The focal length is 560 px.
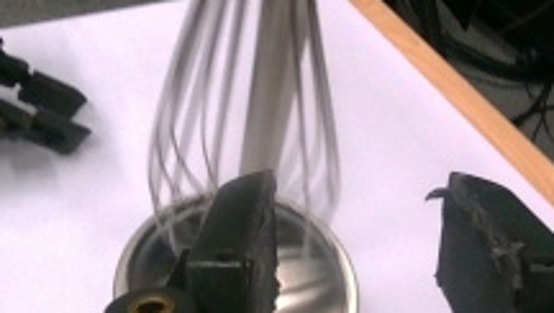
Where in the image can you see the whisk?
(255, 55)

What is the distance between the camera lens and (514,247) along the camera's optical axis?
7.4 cm

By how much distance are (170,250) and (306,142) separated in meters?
0.141

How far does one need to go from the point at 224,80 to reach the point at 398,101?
0.151m

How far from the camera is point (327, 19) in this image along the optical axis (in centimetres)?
55.1

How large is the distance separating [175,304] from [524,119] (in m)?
1.599

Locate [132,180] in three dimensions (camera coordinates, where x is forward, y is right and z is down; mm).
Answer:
(386, -99, 17)

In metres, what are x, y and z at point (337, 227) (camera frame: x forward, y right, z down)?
(0.383, 0.042, 0.049)

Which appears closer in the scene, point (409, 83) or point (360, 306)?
point (360, 306)

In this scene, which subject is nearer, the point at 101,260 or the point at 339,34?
the point at 101,260

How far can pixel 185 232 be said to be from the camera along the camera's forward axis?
358mm

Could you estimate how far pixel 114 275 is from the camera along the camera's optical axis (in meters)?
0.337

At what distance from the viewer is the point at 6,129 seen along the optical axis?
0.344 m

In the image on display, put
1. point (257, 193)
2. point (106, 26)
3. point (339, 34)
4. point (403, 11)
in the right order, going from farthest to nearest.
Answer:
point (403, 11)
point (339, 34)
point (106, 26)
point (257, 193)

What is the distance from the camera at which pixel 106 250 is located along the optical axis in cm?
34.8

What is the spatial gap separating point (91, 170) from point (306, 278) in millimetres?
165

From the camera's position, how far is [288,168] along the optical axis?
0.413 meters

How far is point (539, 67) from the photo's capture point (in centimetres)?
163.6
